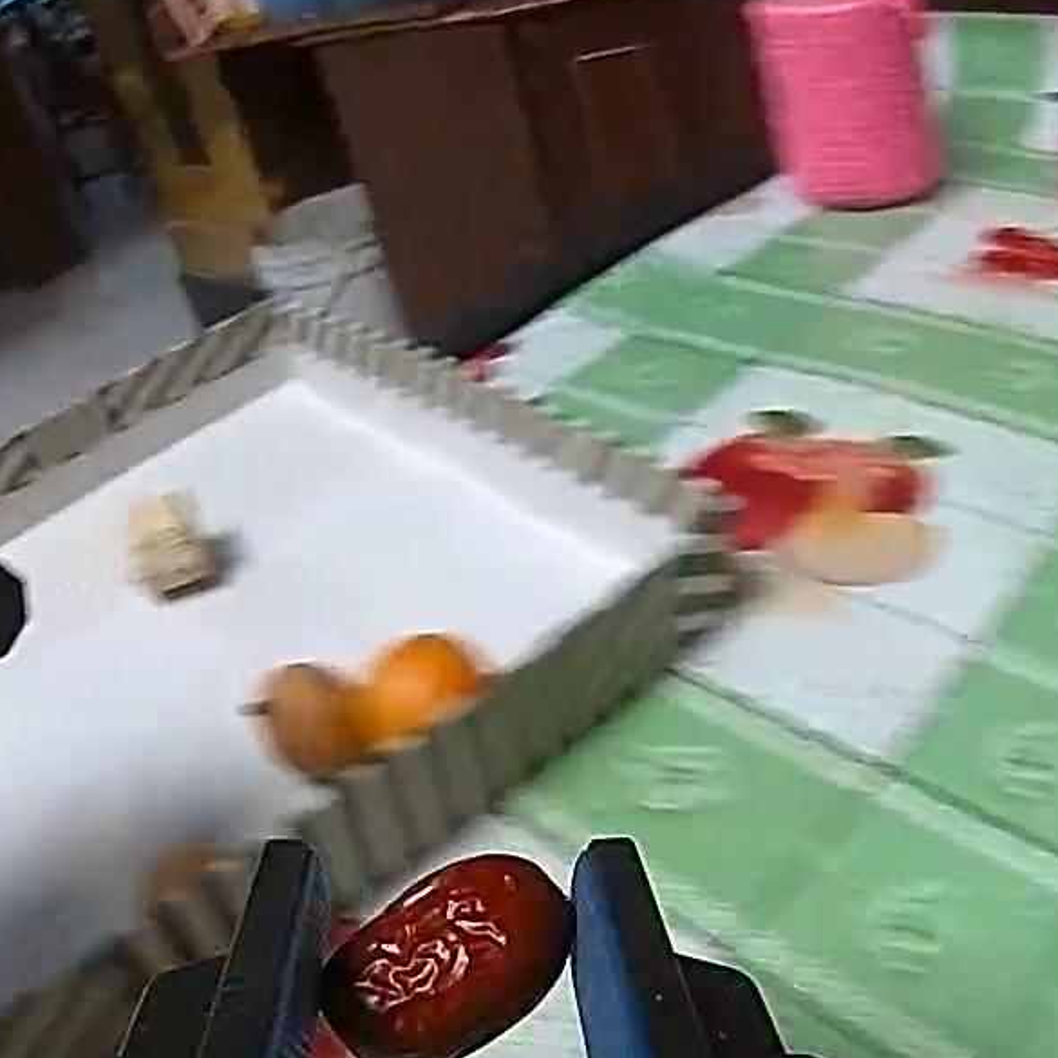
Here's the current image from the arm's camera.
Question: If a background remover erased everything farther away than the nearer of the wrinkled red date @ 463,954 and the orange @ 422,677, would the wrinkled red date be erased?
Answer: no

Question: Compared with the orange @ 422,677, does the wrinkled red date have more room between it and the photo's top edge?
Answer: yes

